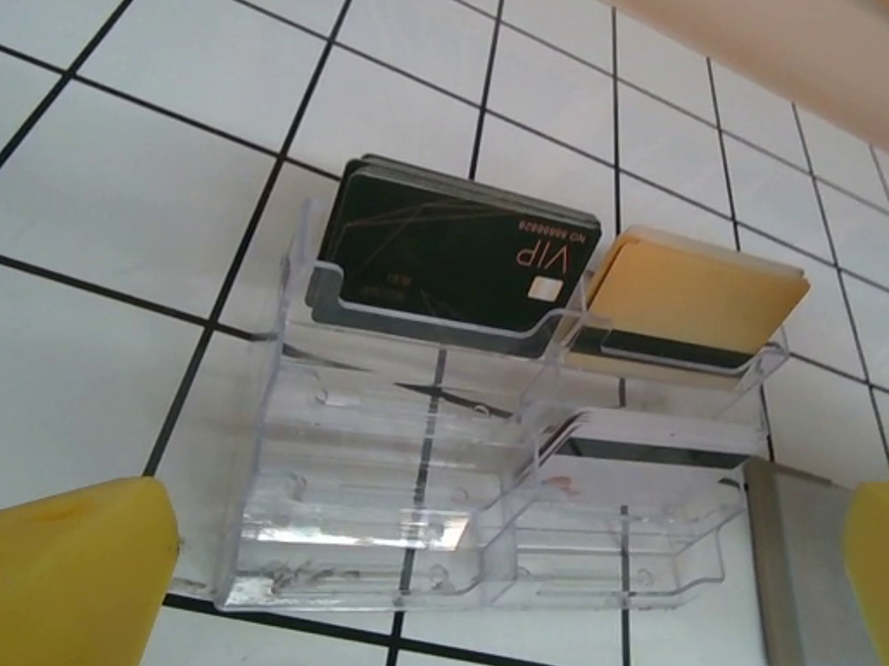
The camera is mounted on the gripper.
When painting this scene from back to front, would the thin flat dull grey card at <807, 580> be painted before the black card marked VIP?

yes

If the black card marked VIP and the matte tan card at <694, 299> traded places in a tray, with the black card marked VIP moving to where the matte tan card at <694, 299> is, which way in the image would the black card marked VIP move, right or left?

right

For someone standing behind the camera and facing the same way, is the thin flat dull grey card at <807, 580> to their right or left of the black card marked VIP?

right

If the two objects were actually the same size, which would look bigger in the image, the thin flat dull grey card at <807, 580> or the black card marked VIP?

the black card marked VIP

